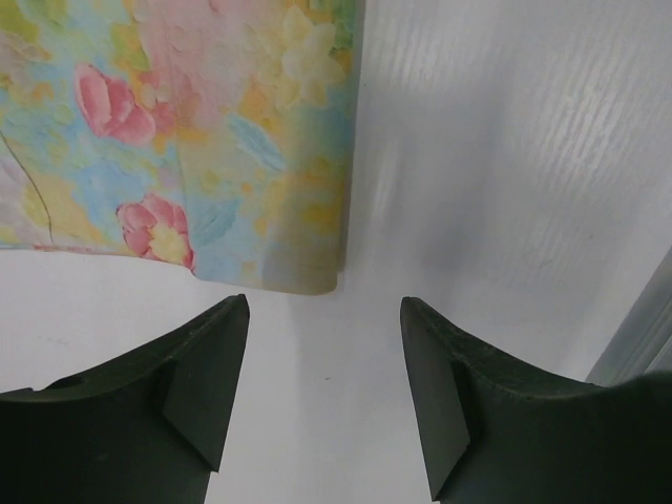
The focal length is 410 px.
What's the z-distance of the point at (142, 128) from the camera? (in cm) Reply in plain English. -> Roughly 16.4 cm from the viewpoint.
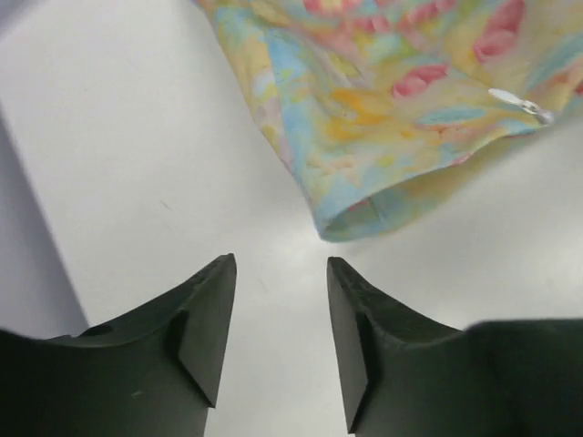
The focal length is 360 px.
What's the z-distance of the point at (178, 421) from the camera? (in cm) Reply in plain English. -> Roughly 8.1 cm from the viewpoint.
